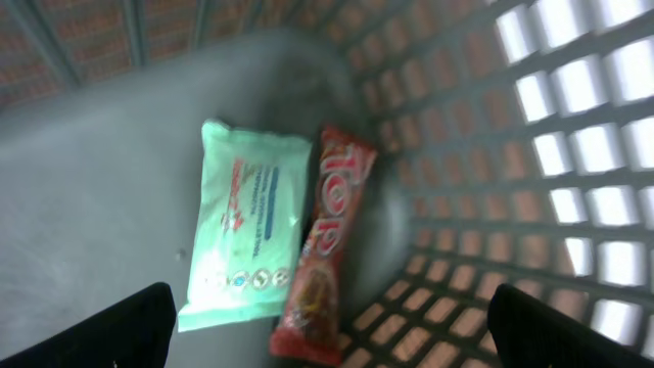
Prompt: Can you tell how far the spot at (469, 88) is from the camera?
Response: approx. 21.1 cm

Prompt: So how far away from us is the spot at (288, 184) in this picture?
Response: approx. 23.9 cm

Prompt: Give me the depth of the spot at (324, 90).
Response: approx. 27.6 cm

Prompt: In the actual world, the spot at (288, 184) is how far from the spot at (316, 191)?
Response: approx. 2.4 cm

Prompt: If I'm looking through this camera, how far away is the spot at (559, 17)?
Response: approx. 16.1 cm

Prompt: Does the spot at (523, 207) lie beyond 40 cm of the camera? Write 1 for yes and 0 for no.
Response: 0

